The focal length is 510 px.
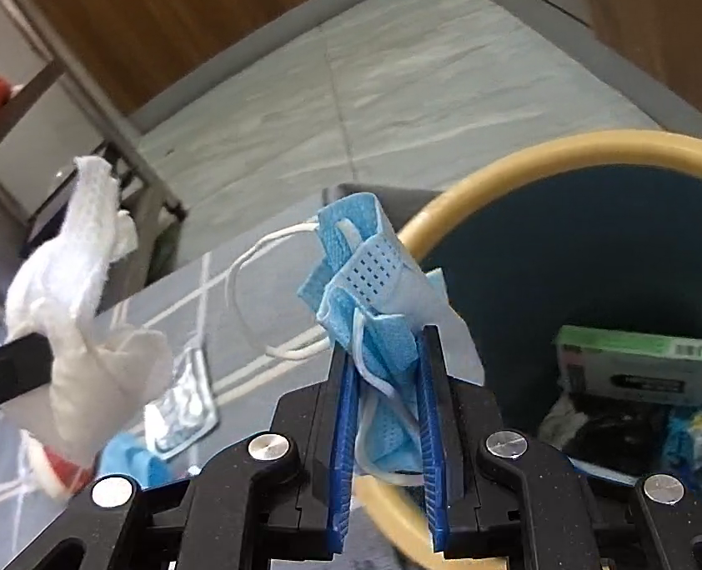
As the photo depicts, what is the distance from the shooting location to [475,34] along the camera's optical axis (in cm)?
99.3

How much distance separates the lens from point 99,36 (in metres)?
1.464

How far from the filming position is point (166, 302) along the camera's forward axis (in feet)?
1.553

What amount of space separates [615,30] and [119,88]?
5.379 feet

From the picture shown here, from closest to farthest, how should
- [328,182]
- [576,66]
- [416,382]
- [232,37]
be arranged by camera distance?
[416,382], [576,66], [328,182], [232,37]

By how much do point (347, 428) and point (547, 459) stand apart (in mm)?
35

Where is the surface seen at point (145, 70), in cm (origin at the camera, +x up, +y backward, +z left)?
(72.3, -157.9, 73.3)

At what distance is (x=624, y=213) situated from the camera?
11.48 inches

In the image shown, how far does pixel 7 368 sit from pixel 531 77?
2.862ft

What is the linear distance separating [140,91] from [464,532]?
1.882 metres

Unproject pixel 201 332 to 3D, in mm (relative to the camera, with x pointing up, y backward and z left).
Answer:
(-41, -417, 125)

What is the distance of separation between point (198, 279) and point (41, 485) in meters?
0.262

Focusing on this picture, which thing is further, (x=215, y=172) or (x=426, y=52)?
(x=215, y=172)

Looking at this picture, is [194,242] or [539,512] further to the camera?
[194,242]

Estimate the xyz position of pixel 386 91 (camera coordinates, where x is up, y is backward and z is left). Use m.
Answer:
(0.404, -1.021, -0.071)

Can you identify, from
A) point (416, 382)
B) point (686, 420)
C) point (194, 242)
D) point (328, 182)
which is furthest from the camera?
point (194, 242)

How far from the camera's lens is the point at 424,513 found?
0.678ft

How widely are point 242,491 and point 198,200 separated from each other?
113.8cm

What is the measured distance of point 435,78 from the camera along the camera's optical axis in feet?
3.129

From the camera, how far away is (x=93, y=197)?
16.3cm

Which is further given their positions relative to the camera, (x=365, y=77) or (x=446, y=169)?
(x=365, y=77)

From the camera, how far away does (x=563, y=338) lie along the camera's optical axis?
15.03 inches

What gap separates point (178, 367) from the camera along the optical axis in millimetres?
397
